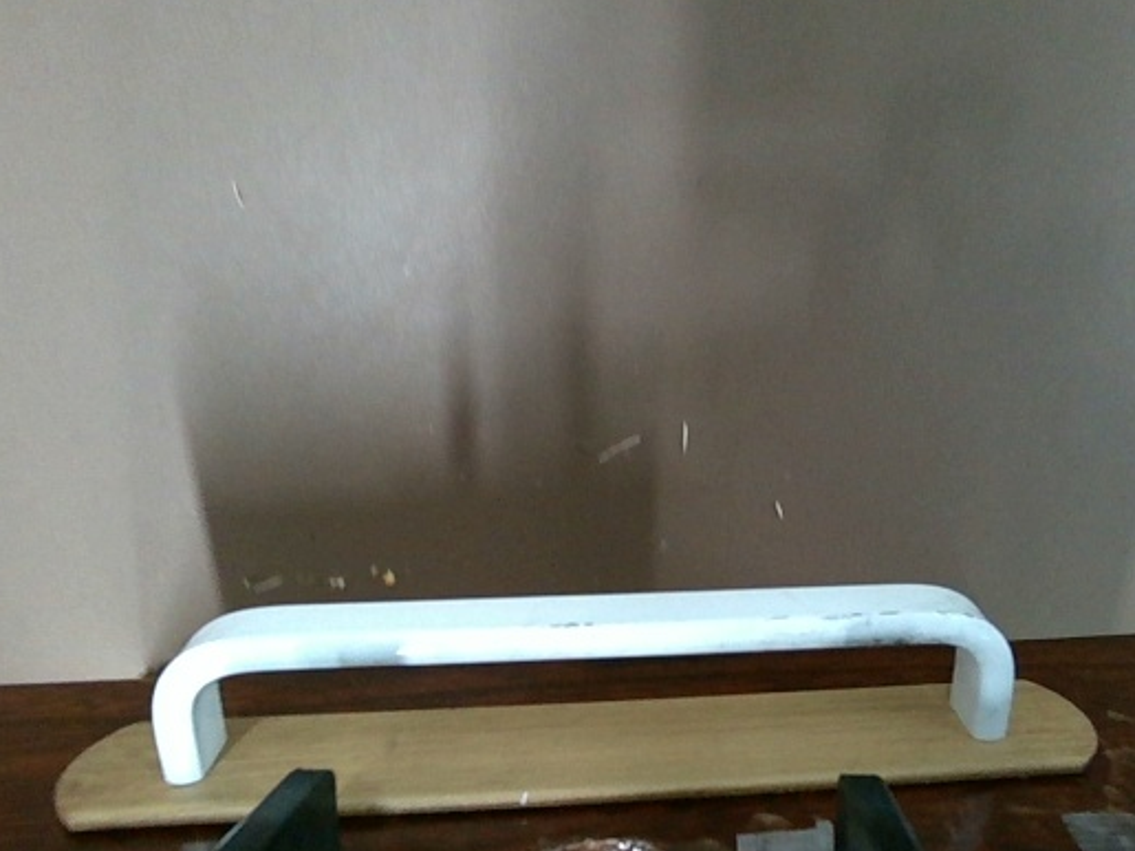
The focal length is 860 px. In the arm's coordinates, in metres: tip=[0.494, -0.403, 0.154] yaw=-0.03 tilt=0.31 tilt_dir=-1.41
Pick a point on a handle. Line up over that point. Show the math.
Handle: pixel (860, 616)
Spot straight below the gripper: (581, 472)
Error right in the picture ~ 0.056 m
Error up in the picture ~ 0.029 m (measured parallel to the ground, though from here the point appears below the landing spot)
Picture right, in the arm's axes = (cos(yaw), sin(yaw)) = (cos(-0.03), sin(-0.03)) = (1.000, -0.030)
Picture up, in the arm's axes = (-sin(yaw), cos(yaw)) = (0.030, 1.000)
Move = error right * picture right + error up * picture up = 0.056 * (1.000, -0.030) + 0.029 * (0.030, 1.000) = (0.057, 0.027) m
New position = tip + move = (0.494, -0.403) + (0.057, 0.027) = (0.551, -0.376) m
Distance to move = sqrt(0.057**2 + 0.027**2) = 0.063 m
Lined up before the move (within 0.02 m)? 0.063 >= 0.02, so no
